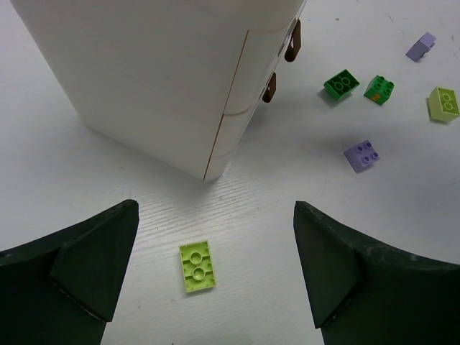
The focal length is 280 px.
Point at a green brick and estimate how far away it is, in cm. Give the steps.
Position in the image: (195, 254)
Opposite edges: (193, 243), (201, 289)
Apparent span = sqrt((201 - 193)^2 + (289 - 243)^2) = 47 px
Actual span: about 4.8 cm
Depth = focal length * actual span / apparent span = 280 * 4.8 / 47 = 28.6 cm
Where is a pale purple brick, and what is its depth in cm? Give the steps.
Position in the image: (361, 154)
Opposite edges: (349, 163), (372, 149)
Apparent span = sqrt((372 - 349)^2 + (163 - 149)^2) = 27 px
Actual span: about 3.6 cm
Depth = focal length * actual span / apparent span = 280 * 3.6 / 27 = 37.3 cm
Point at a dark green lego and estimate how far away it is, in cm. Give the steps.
Position in the image: (379, 90)
Opposite edges: (373, 101), (385, 80)
Apparent span = sqrt((385 - 373)^2 + (101 - 80)^2) = 24 px
Actual span: about 3.6 cm
Depth = focal length * actual span / apparent span = 280 * 3.6 / 24 = 42.0 cm
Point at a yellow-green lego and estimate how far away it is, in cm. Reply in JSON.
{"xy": [443, 104], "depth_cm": 43.6}
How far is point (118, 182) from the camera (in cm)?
33.0
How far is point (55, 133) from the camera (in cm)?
33.9
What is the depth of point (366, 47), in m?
0.48
